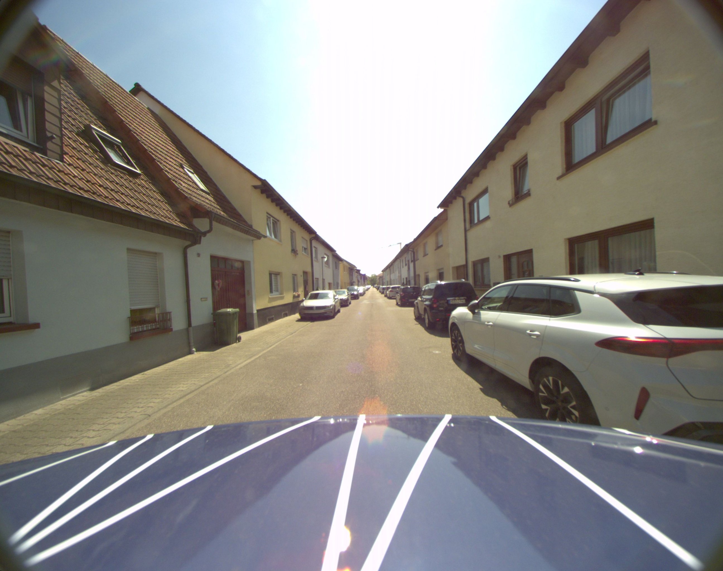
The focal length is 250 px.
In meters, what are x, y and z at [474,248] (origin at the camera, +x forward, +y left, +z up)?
(11.86, -5.19, 1.89)

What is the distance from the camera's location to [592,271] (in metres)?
6.14

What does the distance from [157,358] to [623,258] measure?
10.4m

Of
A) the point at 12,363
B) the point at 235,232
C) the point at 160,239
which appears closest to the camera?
the point at 12,363

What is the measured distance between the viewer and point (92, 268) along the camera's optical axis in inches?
177

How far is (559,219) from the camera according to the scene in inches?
252

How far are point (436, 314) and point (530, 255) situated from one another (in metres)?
3.35

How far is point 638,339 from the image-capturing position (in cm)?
201

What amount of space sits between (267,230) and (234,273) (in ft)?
11.7

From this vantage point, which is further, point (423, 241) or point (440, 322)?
point (423, 241)

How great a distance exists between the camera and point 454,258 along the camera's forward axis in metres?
14.8

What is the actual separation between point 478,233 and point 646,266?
6730 millimetres

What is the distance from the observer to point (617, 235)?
4.90 meters

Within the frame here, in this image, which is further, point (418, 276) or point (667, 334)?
point (418, 276)

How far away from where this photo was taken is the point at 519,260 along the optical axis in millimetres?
8474

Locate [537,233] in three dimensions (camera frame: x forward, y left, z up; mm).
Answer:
(7252, -4992, 1560)

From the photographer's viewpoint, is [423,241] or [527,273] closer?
[527,273]

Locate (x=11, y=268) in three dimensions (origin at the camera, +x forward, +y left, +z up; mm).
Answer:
(3544, 4901, 278)

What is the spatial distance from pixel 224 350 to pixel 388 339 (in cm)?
492

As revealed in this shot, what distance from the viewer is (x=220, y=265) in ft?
29.1

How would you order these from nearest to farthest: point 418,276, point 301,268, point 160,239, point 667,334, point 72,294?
1. point 667,334
2. point 72,294
3. point 160,239
4. point 301,268
5. point 418,276

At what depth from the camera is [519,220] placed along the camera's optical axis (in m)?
8.09

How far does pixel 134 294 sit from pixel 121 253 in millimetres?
925
